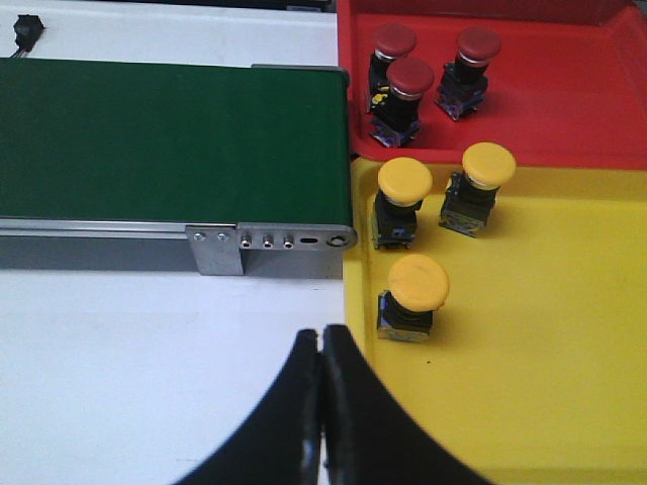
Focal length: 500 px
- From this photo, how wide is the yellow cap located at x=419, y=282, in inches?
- 1.4 inches
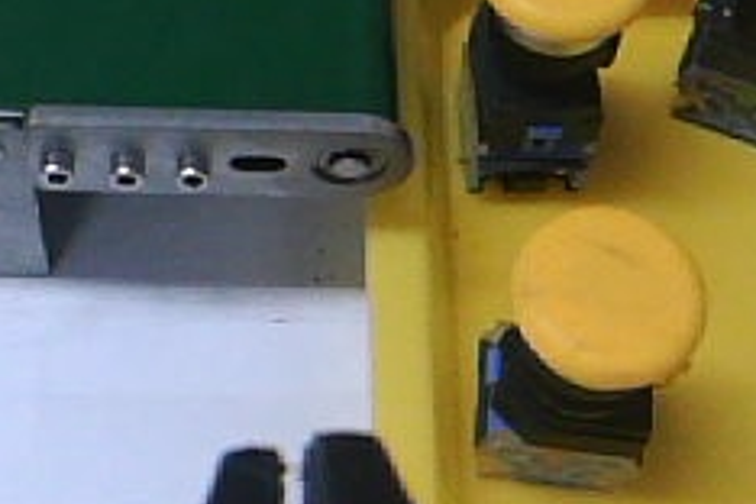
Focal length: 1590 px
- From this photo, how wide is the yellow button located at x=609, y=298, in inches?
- 1.4 inches
